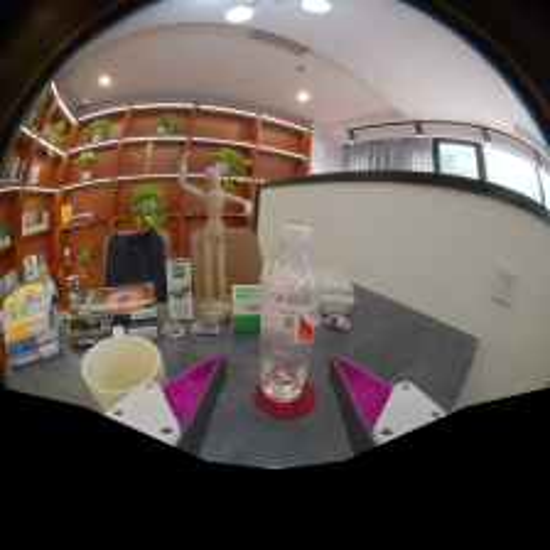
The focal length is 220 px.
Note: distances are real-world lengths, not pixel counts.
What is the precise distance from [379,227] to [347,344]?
45.2 cm

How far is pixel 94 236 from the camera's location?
1686mm

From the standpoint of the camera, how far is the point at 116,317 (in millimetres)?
328

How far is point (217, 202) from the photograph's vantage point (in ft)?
1.303

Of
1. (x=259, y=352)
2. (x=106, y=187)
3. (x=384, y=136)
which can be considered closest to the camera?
(x=259, y=352)

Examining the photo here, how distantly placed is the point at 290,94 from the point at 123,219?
2.270 m

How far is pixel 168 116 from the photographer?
5.135ft

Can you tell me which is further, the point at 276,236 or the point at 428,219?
the point at 276,236

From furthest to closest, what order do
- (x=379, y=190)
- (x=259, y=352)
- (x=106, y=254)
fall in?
(x=106, y=254) → (x=379, y=190) → (x=259, y=352)

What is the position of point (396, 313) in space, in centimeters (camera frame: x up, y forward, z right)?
(-11.2, 54.2, 34.7)

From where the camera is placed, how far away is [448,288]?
462 mm

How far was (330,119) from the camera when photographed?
2.257 metres

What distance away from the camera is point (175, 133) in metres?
1.761

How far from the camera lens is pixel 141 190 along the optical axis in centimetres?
172.4

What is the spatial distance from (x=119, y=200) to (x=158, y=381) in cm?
241.0

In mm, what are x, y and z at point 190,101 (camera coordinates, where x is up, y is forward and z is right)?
(1922, 1638, -954)

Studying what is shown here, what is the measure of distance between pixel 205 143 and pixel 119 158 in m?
1.010

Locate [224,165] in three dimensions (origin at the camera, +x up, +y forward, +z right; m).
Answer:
(1.155, 2.039, -0.545)

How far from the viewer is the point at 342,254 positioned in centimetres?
82.2

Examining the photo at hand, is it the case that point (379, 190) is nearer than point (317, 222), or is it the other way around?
point (379, 190)

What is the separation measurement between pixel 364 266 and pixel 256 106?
2.450m

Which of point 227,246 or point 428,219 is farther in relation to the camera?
point 227,246

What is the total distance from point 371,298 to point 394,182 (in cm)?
39.0
